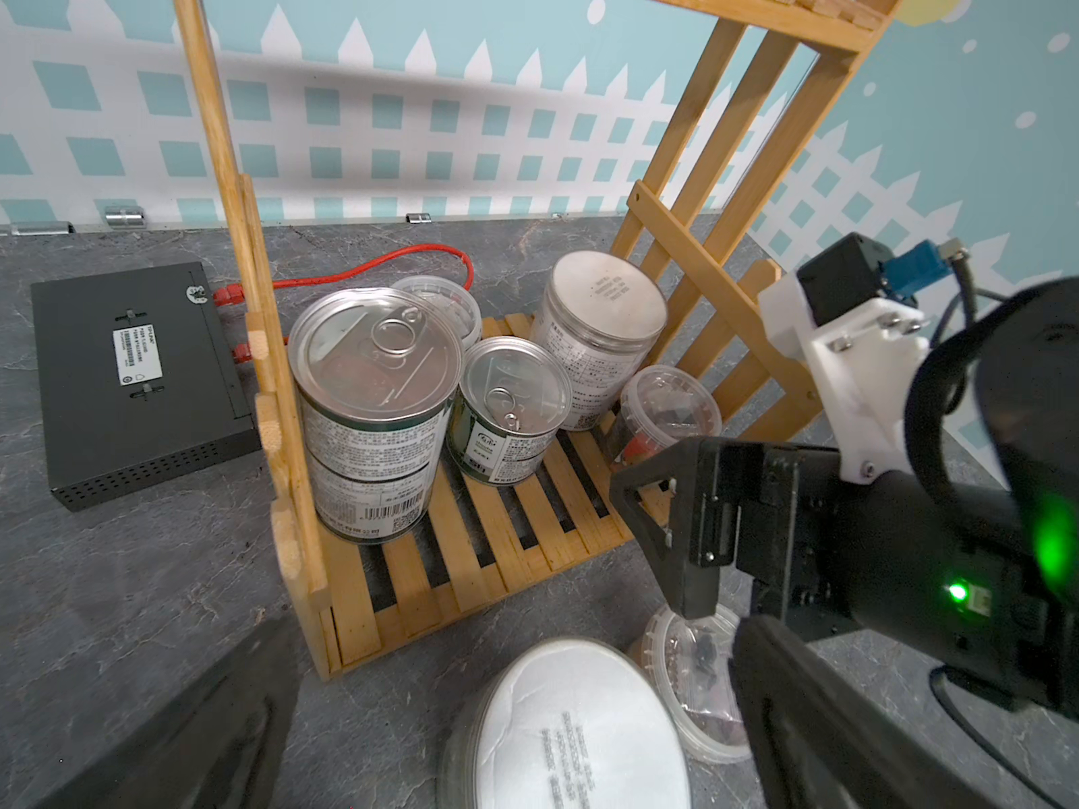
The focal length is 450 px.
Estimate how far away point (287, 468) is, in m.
0.15
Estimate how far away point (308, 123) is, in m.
0.42
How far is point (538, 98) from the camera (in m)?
0.50
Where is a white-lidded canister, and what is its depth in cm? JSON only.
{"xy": [564, 737], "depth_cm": 16.7}
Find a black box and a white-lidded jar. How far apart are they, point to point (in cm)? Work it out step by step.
Black box: at (146, 411), depth ≈ 27.2 cm
White-lidded jar: at (600, 318), depth ≈ 28.6 cm
Offset across the image ≈ 28.2 cm
Depth offset = 28.6 − 27.2 = 1.4 cm
Distance = √(offset across the image² + depth offset²) = √(28.2² + 1.4²) = 28.2 cm
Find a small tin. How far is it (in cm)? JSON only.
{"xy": [514, 385], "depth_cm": 29.0}
